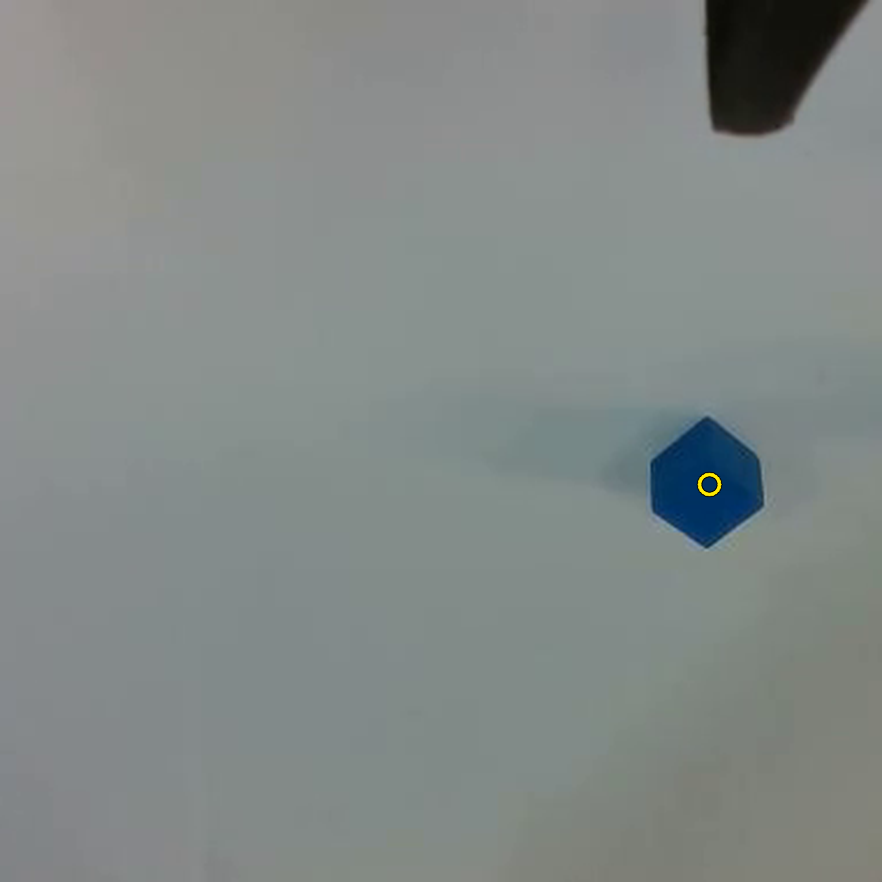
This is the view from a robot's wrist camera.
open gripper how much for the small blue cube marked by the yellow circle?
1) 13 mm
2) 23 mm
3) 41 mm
3
